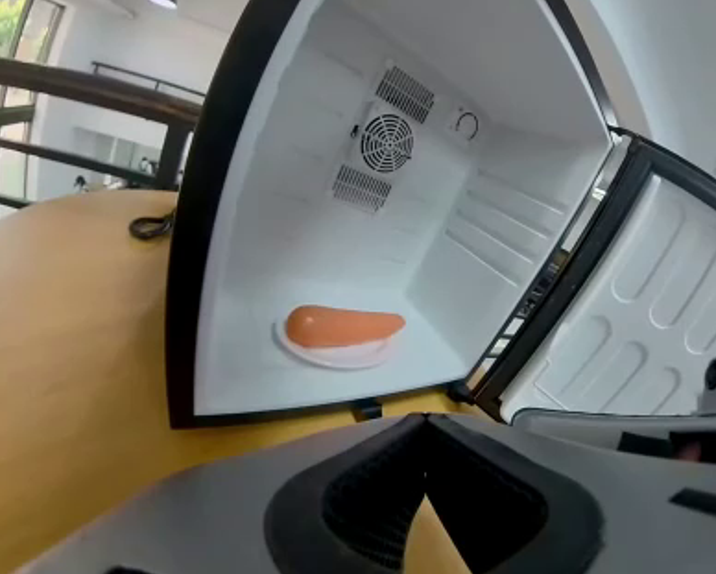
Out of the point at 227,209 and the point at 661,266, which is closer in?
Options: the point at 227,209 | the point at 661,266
the point at 227,209
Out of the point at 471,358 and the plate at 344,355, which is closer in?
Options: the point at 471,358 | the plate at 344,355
the plate at 344,355
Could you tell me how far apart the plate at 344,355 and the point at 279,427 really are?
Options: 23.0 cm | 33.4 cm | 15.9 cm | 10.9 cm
10.9 cm
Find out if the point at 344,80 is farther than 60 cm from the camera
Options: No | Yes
No
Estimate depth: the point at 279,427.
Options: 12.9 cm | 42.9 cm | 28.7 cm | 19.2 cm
28.7 cm
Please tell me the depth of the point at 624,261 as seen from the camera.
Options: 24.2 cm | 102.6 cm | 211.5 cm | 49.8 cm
24.2 cm
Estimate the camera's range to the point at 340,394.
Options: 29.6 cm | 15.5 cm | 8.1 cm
29.6 cm
